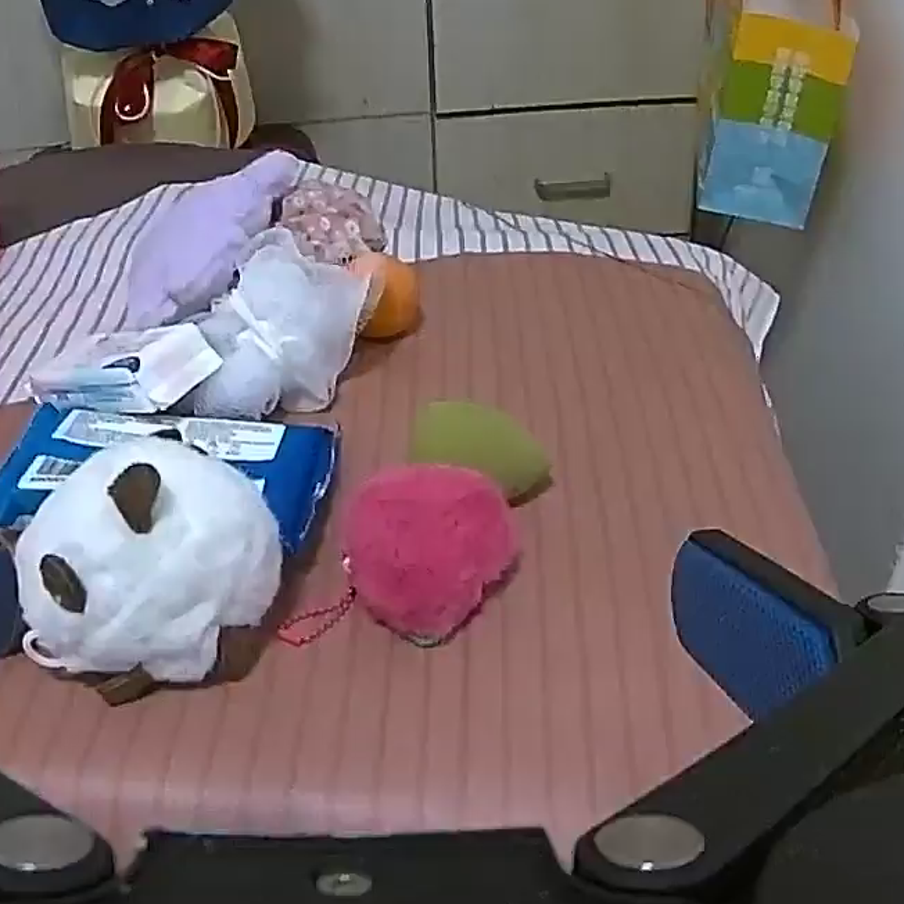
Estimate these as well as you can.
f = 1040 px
Which direction, right or left, gets the white plush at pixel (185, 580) over to the toy? Answer in JSON.
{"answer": "right"}
Is the toy too wide to fit between gripper fingers opened all the way to 12 centimetres? Answer in JSON.
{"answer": false}
where is the toy at pixel (431, 542) relative to the olive-green sponge at pixel (477, 436) in camera left/right, up/down, forward/back terms? Use centimeters. Round it. Count right and up and forward as positive. Answer in JSON.
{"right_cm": -2, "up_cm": -3, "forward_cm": -4}
On the screen, to get to the olive-green sponge, which vertical direction does the white plush need to take? Answer in JSON.
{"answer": "up"}
